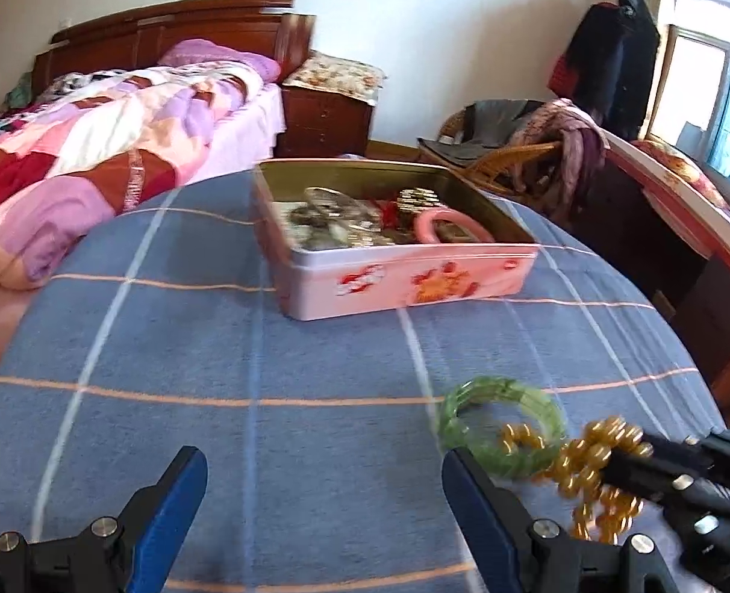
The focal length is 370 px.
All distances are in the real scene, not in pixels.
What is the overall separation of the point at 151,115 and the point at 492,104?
4.311ft

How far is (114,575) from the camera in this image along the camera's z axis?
43mm

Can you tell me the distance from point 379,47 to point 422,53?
0.277 metres

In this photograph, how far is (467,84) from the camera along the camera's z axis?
218.7 centimetres

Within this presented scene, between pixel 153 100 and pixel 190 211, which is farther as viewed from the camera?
pixel 153 100

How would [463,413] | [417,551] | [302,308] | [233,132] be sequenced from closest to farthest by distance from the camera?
1. [417,551]
2. [463,413]
3. [302,308]
4. [233,132]

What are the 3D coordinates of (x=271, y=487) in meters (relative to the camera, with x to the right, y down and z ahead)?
(-0.038, 0.078, 0.135)

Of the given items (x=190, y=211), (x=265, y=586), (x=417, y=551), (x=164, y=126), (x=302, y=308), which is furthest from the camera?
(x=164, y=126)

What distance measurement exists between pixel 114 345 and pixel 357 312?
0.145 metres

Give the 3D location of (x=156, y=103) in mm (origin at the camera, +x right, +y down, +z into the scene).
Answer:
(-480, -494, 710)

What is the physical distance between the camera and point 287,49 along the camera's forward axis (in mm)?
1786

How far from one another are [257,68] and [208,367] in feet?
6.289

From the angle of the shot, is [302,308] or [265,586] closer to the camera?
[265,586]

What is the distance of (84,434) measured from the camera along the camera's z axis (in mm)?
122

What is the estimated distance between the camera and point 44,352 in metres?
0.147

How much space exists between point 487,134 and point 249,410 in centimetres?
155.2

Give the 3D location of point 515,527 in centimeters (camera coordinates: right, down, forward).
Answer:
(3.7, 5.1, 6.8)

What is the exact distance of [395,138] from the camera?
242.8cm

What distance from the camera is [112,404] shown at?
14.1 cm

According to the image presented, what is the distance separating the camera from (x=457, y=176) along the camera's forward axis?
0.351 m

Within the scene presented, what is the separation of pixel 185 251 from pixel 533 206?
125.4 cm

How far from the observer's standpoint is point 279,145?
204.7 cm

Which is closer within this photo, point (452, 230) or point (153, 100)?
point (452, 230)
